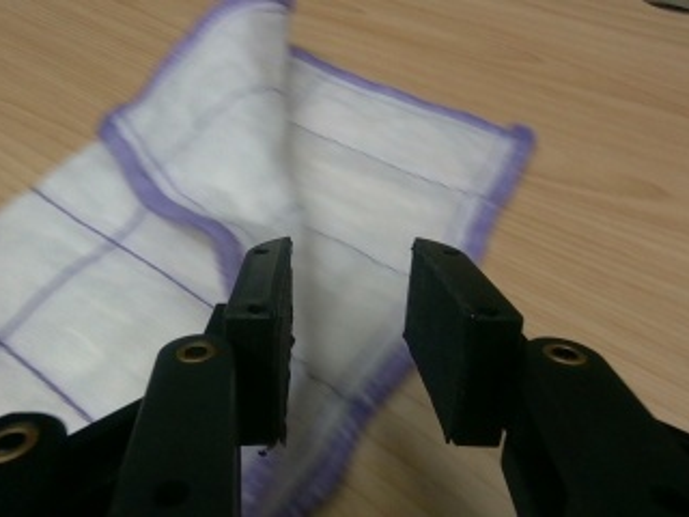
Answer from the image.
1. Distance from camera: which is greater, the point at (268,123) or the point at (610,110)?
The point at (610,110)
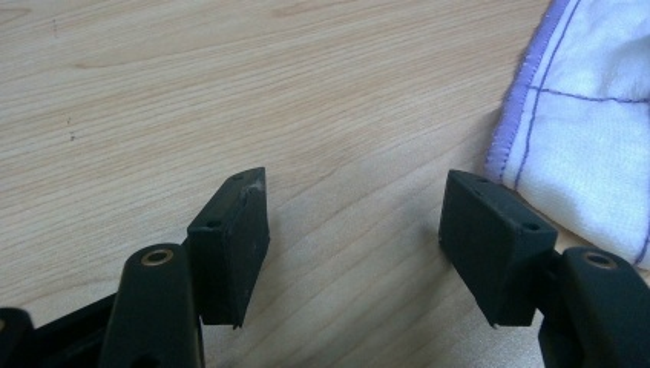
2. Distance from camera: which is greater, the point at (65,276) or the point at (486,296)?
The point at (65,276)
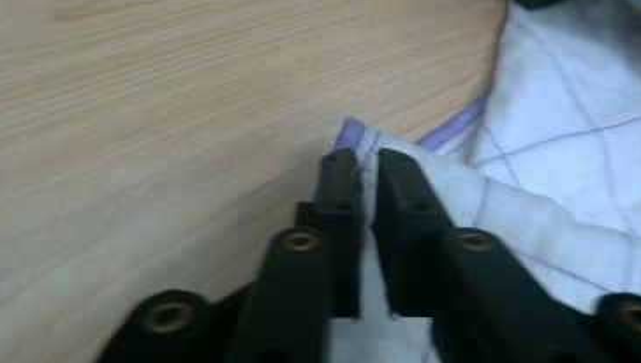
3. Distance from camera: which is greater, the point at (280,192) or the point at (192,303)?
The point at (280,192)
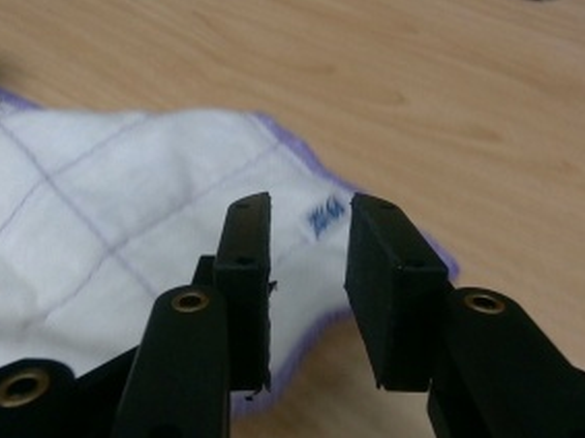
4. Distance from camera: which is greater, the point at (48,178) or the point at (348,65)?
The point at (348,65)
